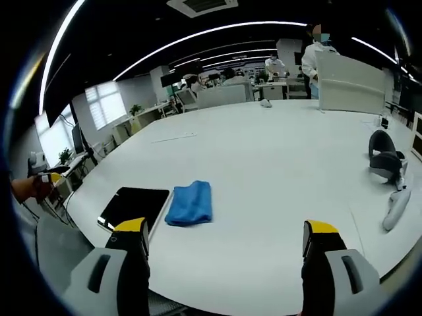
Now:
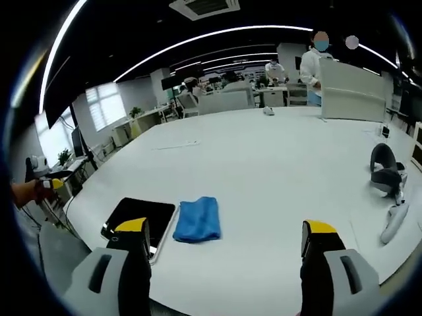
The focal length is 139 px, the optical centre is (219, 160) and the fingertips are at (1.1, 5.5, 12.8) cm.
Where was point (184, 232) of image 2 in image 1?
[176, 215]
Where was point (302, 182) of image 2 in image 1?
[299, 171]
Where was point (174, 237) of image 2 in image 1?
[166, 220]
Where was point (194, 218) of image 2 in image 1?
[187, 202]
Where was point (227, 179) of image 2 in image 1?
[222, 166]
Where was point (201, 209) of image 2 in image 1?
[194, 193]
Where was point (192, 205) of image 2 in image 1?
[185, 189]
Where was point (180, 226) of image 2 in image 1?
[173, 210]
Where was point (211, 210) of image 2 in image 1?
[204, 194]
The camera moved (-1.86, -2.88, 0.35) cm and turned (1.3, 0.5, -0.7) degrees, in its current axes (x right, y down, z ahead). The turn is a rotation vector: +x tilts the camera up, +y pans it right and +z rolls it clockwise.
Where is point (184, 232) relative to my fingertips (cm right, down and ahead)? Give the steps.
Same point in image 1: (176, 215)
Lens distortion: too large to triangulate
Depth by eye ≈ 23.9 cm
Right of the camera ≈ -6.7 cm
Down from the camera ≈ 14.2 cm
From the fingertips = (right, down, depth) − fingertips = (-6.7, 14.2, 23.9) − (1.1, 5.5, 12.8) = (-7.8, 8.7, 11.1) cm
Between the fingers? no
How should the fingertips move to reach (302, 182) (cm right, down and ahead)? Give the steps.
Same point in image 1: (299, 171)
Lens distortion: too large to triangulate
Depth by eye ≈ 30.4 cm
Right of the camera ≈ 21.4 cm
Down from the camera ≈ 5.7 cm
From the fingertips = (right, down, depth) − fingertips = (21.4, 5.7, 30.4) − (1.1, 5.5, 12.8) = (20.3, 0.2, 17.6) cm
Between the fingers? no
